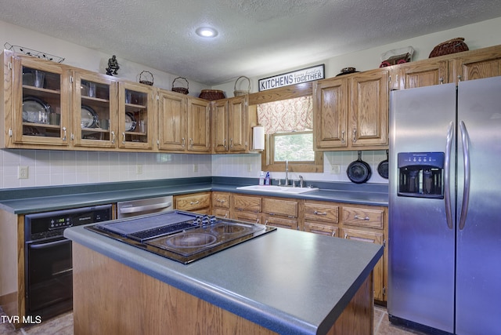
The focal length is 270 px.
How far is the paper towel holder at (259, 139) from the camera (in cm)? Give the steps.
Endpoints: (258, 125), (258, 150)
Real size ~ 32.2 cm
Size in pixels = 150 - 125 = 25 px
Depth = focal length * real size / size in pixels = 270 * 32.2 / 25 = 347.8 cm
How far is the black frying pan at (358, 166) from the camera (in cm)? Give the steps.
Endpoints: (358, 151), (358, 183)
Real size ~ 35.1 cm
Size in pixels = 183 - 151 = 32 px
Depth = focal length * real size / size in pixels = 270 * 35.1 / 32 = 296.2 cm
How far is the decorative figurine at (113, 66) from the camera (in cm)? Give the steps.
Endpoints: (115, 55), (109, 75)
Real size ~ 22.0 cm
Size in pixels = sqrt((115 - 109)**2 + (75 - 55)**2) = 21 px
Depth = focal length * real size / size in pixels = 270 * 22.0 / 21 = 282.9 cm
